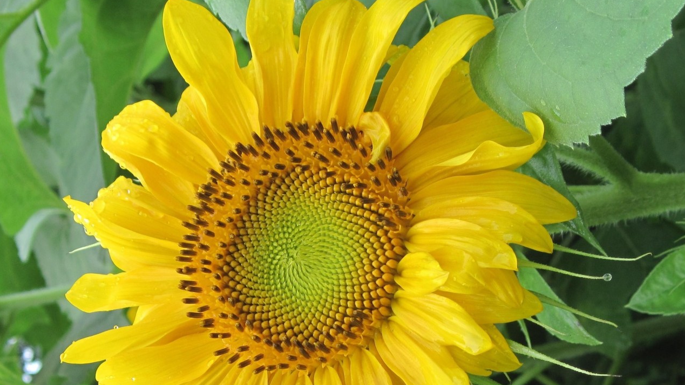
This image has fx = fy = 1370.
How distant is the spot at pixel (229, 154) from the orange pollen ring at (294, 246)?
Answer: About 0.040 meters.
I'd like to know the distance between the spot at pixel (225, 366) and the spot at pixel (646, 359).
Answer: About 0.299 meters.
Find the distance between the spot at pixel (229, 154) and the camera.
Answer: About 0.451 meters.
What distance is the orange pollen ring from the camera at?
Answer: About 0.469 meters.
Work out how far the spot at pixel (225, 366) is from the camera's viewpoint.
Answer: About 0.462 meters.
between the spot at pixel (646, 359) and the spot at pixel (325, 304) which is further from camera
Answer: The spot at pixel (646, 359).
